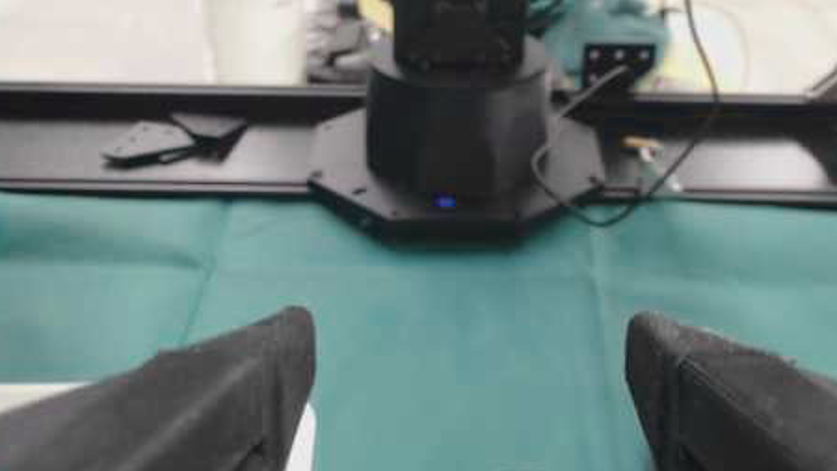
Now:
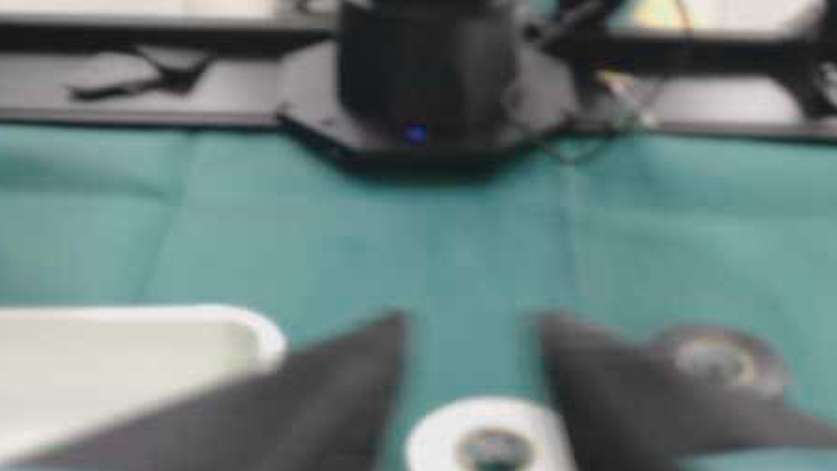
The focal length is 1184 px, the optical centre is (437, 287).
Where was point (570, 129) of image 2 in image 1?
[597, 195]
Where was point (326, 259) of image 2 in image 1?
[356, 330]
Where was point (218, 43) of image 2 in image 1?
[250, 110]
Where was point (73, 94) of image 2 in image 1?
[109, 162]
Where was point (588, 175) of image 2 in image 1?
[617, 241]
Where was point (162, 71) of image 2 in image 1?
[196, 139]
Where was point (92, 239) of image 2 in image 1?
[126, 310]
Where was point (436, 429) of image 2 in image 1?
out of view
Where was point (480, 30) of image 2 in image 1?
[509, 100]
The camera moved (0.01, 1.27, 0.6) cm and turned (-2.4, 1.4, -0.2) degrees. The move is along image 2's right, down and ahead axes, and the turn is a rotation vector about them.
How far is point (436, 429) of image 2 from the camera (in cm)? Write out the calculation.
Same point in image 1: out of view, so can't triangulate
Depth by eye ≈ 53.4 cm
